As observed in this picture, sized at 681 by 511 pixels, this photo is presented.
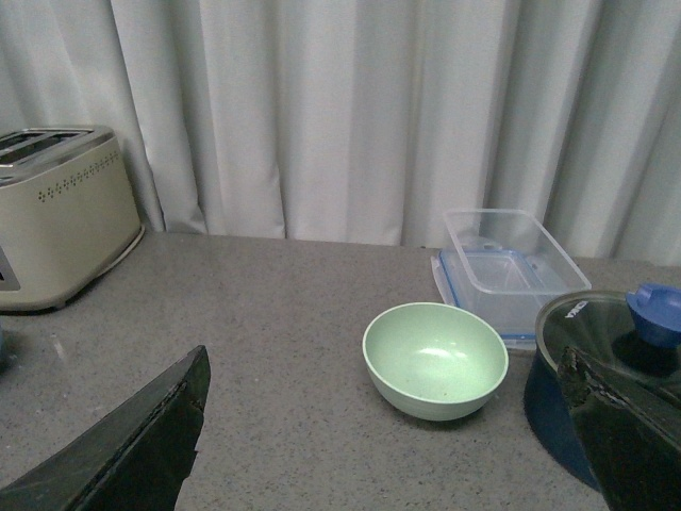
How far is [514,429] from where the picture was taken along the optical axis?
1.258ft

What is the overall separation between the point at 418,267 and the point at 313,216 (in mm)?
185

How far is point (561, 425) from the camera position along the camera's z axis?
93 millimetres

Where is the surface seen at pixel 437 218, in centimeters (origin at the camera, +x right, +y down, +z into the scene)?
(14.9, -6.5, 65.1)

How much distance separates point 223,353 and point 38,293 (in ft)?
0.83

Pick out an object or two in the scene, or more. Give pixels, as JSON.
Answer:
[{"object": "glass lid", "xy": [605, 362]}, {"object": "clear container", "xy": [510, 269]}]

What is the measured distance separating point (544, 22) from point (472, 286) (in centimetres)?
34.2

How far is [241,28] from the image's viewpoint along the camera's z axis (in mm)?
534

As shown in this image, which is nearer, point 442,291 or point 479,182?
point 442,291

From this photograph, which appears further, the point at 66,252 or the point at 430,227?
the point at 430,227

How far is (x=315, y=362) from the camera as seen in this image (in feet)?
1.51

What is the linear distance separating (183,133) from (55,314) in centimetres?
30.6

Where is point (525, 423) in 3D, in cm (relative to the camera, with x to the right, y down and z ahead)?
(17.0, 15.0, 38.9)

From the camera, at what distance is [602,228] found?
620 mm

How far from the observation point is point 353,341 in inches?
19.21

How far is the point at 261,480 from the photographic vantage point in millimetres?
345

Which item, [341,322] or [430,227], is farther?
[430,227]

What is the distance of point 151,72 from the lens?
0.57 m
